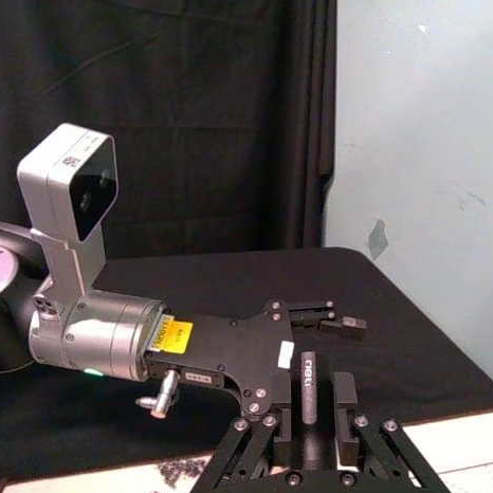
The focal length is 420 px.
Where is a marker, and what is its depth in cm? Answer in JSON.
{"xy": [306, 395], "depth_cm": 14.3}
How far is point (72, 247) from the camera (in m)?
0.207
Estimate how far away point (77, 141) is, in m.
0.186
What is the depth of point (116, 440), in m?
0.366
